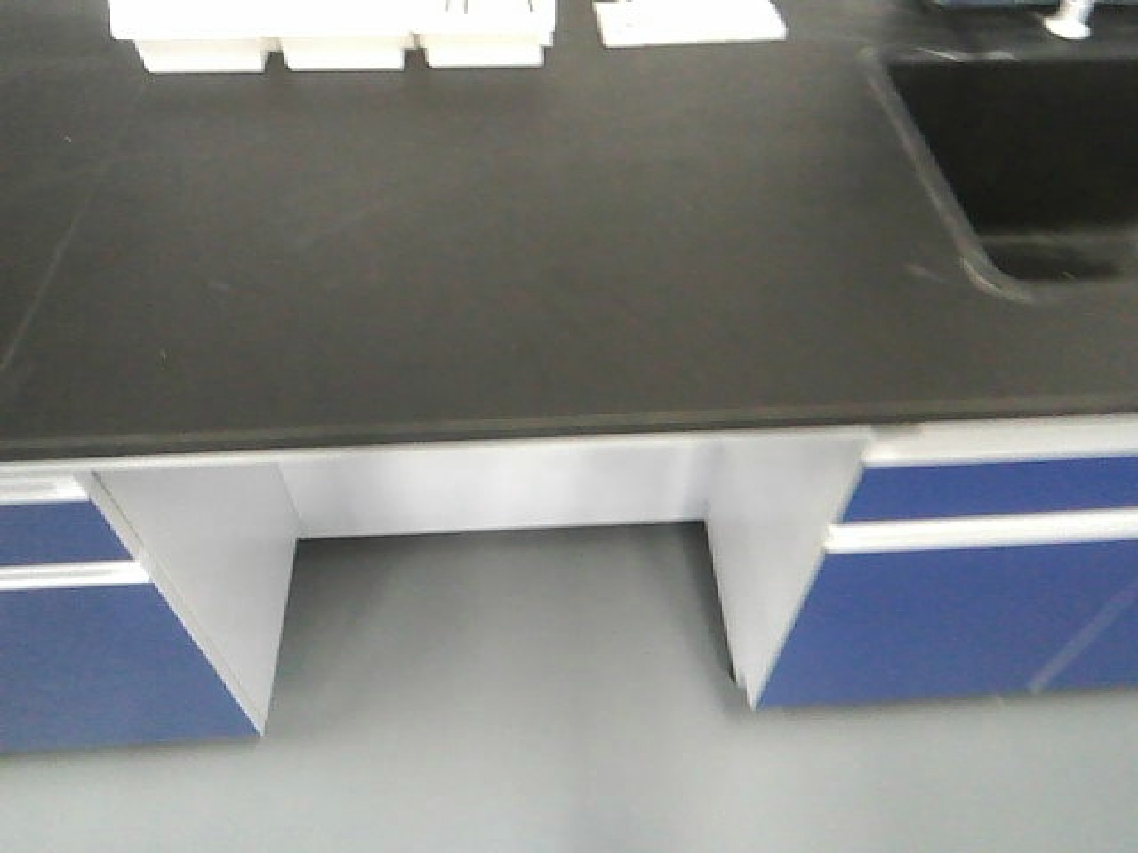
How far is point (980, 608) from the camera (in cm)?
99.0
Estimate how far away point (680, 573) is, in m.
1.45
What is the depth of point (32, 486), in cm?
72.4
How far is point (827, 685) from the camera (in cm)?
113.5
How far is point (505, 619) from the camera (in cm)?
141.9
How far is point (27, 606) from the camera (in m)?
0.88
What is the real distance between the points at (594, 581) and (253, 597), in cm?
55.0
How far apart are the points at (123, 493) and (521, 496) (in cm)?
66.3
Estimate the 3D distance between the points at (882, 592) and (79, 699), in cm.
93.2
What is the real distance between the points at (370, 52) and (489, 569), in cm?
81.9
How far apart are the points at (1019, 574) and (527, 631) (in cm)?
73.9
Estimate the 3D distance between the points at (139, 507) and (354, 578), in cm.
65.9
